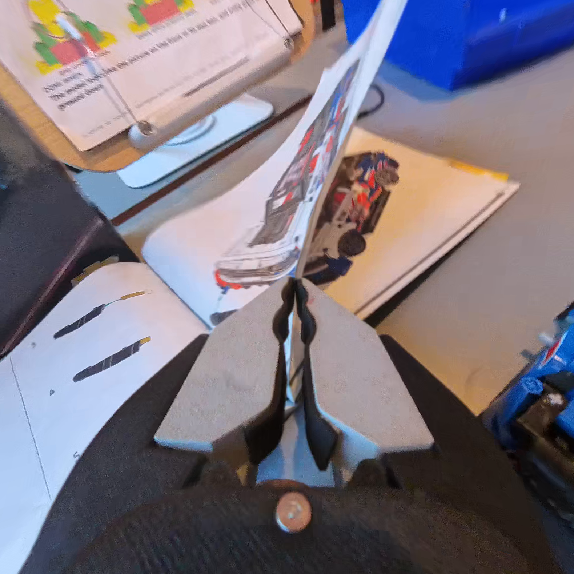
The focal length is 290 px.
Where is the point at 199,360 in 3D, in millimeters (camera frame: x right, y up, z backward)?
(-25, -22, -85)

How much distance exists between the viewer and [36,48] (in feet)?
0.839

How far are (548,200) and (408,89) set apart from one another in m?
0.241

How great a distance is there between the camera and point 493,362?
165mm

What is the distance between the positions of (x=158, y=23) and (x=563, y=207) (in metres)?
0.383

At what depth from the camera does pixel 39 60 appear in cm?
25.7

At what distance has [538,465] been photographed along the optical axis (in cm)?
9.9

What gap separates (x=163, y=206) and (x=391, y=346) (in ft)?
1.066

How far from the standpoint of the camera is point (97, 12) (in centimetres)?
27.3

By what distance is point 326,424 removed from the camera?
0.067 meters

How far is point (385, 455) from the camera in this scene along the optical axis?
5.9 centimetres

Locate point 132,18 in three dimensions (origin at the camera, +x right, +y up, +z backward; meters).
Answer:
(-0.136, 0.236, -0.285)

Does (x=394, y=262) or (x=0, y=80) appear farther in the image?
(x=0, y=80)

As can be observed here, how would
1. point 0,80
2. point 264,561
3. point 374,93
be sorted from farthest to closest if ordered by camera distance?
point 374,93 → point 0,80 → point 264,561

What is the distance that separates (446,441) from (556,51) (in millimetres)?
514

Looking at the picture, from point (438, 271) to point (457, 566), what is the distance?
199 millimetres

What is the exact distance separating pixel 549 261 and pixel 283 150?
27.2 centimetres

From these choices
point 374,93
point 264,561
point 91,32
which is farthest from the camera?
point 374,93

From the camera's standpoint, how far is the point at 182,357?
0.087 meters

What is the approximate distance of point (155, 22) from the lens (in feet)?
0.963

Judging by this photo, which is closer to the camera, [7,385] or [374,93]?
[7,385]

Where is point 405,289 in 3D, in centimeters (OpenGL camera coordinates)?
(8.6, -0.3, -20.8)

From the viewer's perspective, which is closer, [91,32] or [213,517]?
[213,517]
